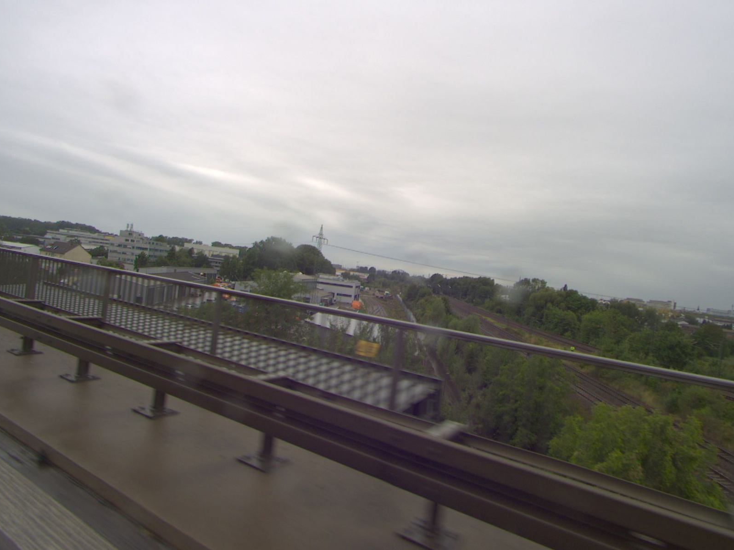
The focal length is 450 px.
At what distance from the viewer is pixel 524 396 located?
44534 mm

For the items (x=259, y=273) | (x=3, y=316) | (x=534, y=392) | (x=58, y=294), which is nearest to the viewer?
(x=3, y=316)

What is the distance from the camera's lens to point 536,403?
4378 cm

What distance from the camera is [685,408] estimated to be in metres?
51.7

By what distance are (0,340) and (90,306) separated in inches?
41.4

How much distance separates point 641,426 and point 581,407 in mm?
24136

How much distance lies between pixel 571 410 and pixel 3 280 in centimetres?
4772

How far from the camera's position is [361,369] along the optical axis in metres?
23.9

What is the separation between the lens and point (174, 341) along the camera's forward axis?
642 cm

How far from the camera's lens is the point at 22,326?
15.6 feet

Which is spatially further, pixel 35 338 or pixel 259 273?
pixel 259 273

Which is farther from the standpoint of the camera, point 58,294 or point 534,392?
point 534,392

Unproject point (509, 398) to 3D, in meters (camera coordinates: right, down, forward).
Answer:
(15.25, 12.63, 47.43)

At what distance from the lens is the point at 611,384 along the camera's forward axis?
66.4 metres

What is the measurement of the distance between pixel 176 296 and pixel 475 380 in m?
71.3

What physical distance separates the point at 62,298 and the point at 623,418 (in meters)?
33.6

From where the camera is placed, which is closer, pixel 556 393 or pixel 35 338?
pixel 35 338

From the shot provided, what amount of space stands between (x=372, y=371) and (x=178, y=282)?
2129cm

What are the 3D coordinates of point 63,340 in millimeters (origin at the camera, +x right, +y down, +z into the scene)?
(-2802, 585, 4289)

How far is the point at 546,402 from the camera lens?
143 feet

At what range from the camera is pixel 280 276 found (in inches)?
1494

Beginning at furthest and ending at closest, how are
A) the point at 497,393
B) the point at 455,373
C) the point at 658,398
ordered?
1. the point at 455,373
2. the point at 658,398
3. the point at 497,393

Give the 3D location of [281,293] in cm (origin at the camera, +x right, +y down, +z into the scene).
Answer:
(-727, 151, 3917)
